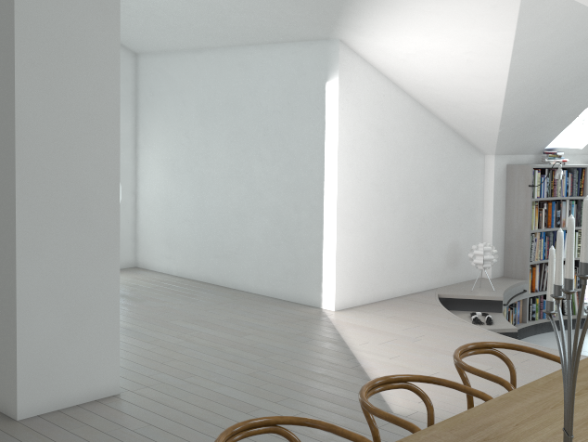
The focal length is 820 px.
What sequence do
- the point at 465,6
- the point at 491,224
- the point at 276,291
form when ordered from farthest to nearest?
the point at 491,224, the point at 276,291, the point at 465,6

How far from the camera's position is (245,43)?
8.57 m

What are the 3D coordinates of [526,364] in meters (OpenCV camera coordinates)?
(1.78, 1.09, 6.25)

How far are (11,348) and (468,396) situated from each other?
9.21 feet

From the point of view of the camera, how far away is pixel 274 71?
27.5ft

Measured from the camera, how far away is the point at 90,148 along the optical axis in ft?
17.2

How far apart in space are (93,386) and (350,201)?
341cm

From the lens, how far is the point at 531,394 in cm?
309

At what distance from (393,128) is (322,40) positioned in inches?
48.0

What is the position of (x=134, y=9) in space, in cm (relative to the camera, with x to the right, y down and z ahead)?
(-168, -222, 865)

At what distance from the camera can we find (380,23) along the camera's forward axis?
7105mm

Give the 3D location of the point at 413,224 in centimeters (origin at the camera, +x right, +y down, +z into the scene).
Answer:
(128, 3, 877)

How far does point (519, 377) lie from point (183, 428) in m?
2.48

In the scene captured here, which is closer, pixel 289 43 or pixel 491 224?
pixel 289 43

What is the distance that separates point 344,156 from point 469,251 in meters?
2.12

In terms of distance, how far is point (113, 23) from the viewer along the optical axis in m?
5.27

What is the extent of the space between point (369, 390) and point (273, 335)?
369 cm

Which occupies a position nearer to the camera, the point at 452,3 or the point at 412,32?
the point at 452,3

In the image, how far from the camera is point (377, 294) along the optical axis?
27.7ft

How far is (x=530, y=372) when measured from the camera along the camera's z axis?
604cm

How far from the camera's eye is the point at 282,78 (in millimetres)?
8296

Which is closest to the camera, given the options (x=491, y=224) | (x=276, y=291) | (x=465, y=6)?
(x=465, y=6)

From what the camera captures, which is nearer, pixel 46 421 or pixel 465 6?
pixel 46 421
